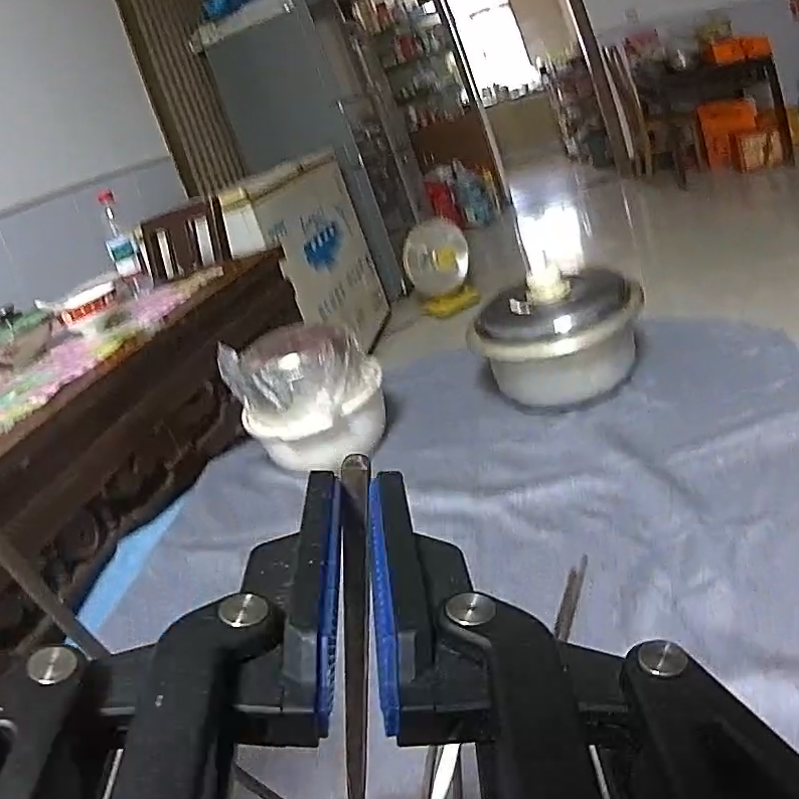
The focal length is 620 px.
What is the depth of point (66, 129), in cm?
210.4
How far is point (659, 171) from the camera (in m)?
4.070
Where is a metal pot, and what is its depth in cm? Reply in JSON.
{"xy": [556, 340], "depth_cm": 63.6}
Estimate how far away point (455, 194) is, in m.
4.417
